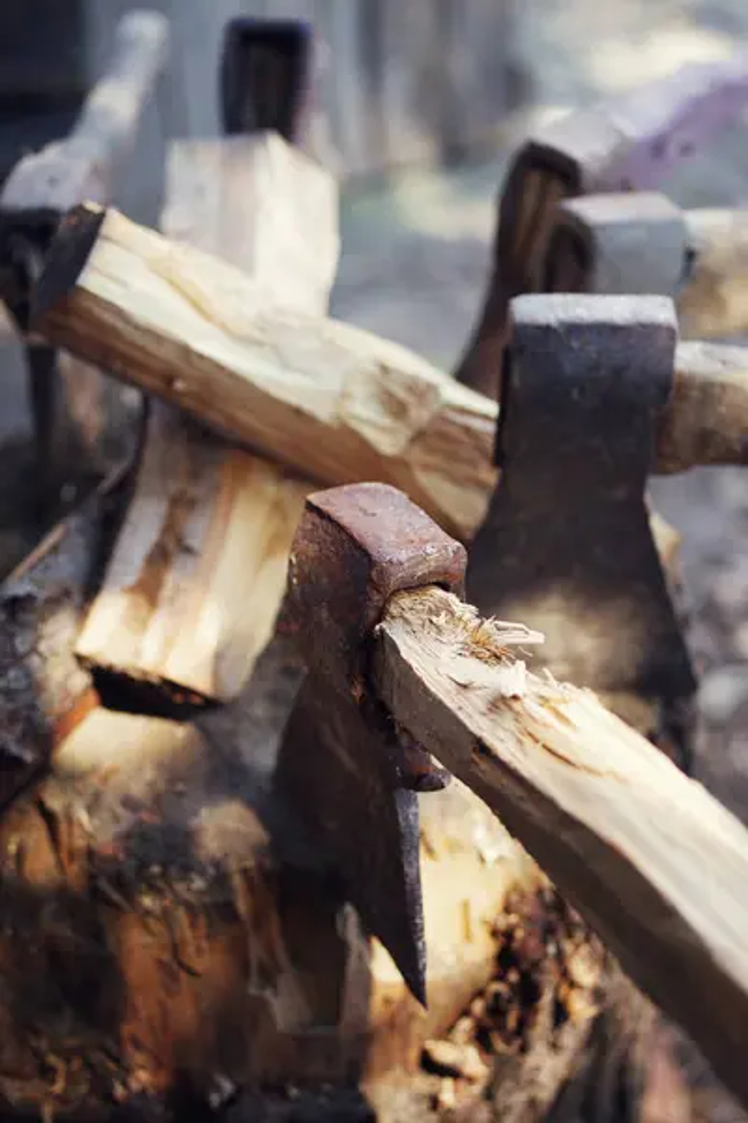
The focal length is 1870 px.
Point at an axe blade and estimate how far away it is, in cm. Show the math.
Position in the image: (348, 717)
Opposite edges: (352, 489), (423, 1002)
Apparent size = √((423 − 352)² + (1002 − 489)²) = 518 px
Physical size ≈ 18.3 cm
Depth = focal length × physical size ÷ apparent size = 1870 × 18.3 ÷ 518 = 66.1 cm
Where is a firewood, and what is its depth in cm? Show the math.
Position in the image: (201, 481)
Opposite edges: (167, 712), (273, 133)
Apparent size = √((273 − 167)² + (712 − 133)²) = 589 px
Physical size ≈ 26.2 cm
Depth = focal length × physical size ÷ apparent size = 1870 × 26.2 ÷ 589 = 83.2 cm
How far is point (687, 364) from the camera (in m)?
0.723
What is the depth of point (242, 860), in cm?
74.6
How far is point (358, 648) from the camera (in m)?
0.624
